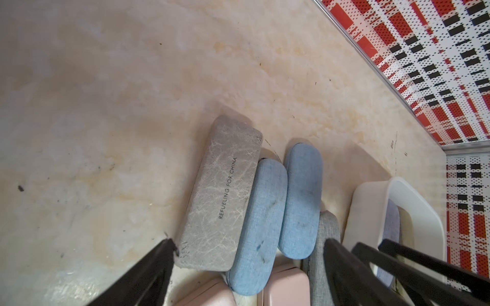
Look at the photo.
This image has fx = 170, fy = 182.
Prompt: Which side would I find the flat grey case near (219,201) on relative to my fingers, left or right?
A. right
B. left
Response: B.

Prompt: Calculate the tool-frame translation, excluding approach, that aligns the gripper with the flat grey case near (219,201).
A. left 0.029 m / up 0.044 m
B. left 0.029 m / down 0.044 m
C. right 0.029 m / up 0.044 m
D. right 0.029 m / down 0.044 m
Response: B.

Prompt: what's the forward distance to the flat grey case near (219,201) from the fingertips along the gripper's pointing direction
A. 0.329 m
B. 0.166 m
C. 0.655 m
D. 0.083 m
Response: D.

